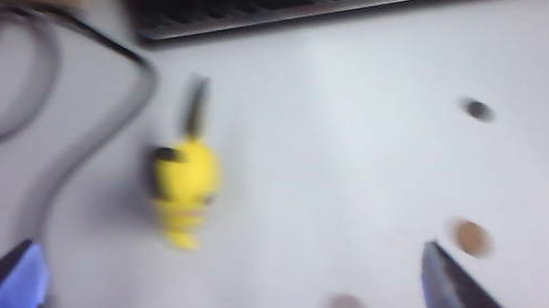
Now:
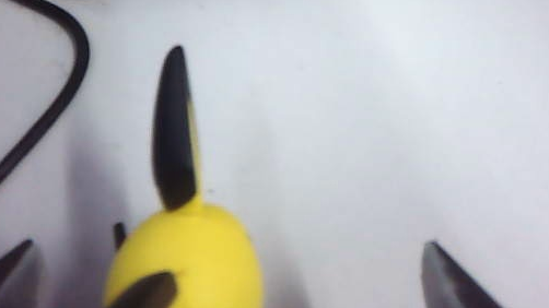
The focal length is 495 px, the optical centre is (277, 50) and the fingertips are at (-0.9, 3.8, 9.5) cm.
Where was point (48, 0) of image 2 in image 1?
[135, 52]
